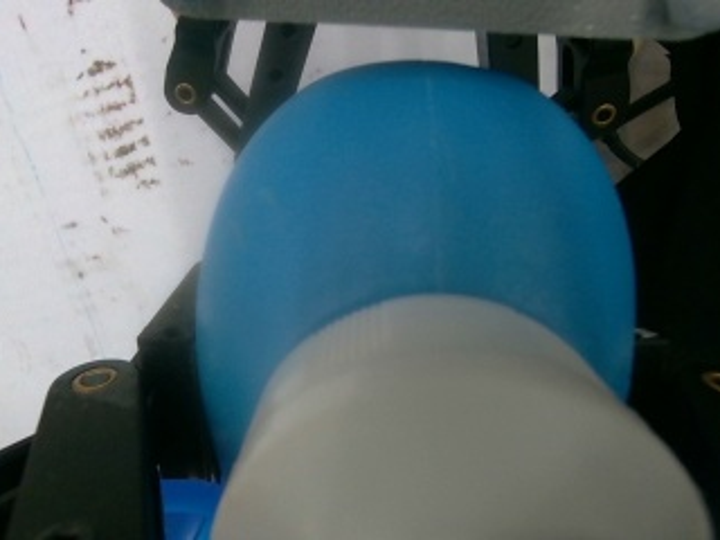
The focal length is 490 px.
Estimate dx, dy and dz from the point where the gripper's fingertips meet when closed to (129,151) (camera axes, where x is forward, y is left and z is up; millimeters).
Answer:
(156, 134, 75)

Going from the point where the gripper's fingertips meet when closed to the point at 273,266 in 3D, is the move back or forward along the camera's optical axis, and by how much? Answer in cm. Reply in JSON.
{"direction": "back", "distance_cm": 3.5}

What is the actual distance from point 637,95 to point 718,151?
1.479 ft

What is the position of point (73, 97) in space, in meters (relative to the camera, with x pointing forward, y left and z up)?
(0.263, 0.161, 0.096)

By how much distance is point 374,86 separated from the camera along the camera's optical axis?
0.085 meters

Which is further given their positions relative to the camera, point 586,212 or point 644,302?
point 644,302

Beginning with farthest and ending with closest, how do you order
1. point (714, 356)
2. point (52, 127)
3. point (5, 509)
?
point (714, 356) > point (52, 127) > point (5, 509)

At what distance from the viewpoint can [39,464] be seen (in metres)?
0.064

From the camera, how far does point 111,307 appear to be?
11.86 inches

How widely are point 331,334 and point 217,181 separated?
9.00 inches

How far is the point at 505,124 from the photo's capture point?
3.28 inches

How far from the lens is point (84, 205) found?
0.282 meters

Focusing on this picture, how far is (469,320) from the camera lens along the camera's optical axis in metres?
0.064

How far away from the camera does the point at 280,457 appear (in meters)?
0.052

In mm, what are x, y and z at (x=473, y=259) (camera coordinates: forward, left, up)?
(74, -17, 2)

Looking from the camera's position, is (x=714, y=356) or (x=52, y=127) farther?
(x=714, y=356)

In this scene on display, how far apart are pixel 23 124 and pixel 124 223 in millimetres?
79

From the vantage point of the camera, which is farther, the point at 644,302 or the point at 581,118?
the point at 644,302

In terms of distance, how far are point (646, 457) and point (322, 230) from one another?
2.00 inches

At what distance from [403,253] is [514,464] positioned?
34 millimetres

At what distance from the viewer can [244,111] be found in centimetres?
11.6

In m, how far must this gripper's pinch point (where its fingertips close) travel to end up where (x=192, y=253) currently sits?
0.202

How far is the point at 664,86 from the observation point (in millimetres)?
755

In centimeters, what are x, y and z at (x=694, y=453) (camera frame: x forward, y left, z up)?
(7.4, -4.9, -2.7)

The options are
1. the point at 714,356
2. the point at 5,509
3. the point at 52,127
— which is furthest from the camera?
the point at 714,356

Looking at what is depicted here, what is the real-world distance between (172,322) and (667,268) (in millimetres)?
428

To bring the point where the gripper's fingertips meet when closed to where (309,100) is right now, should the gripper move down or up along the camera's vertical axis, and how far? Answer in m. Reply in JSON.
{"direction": "up", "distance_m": 0.038}
